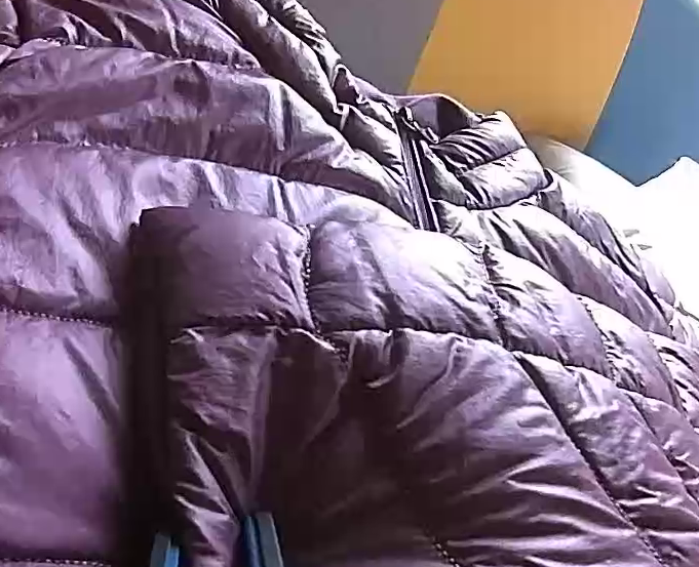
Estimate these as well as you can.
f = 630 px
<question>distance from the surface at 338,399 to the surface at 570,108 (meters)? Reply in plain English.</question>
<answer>Straight-line distance, the surface at 338,399 to the surface at 570,108: 1.112 m.</answer>
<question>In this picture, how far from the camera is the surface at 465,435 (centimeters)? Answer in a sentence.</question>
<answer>The estimated depth of the surface at 465,435 from the camera is 12.6 cm.</answer>
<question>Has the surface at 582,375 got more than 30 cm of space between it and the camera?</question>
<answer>no</answer>
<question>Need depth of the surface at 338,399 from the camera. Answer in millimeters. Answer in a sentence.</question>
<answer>The surface at 338,399 appears at a camera distance of 122 mm.</answer>
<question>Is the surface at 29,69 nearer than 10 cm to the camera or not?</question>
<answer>no</answer>
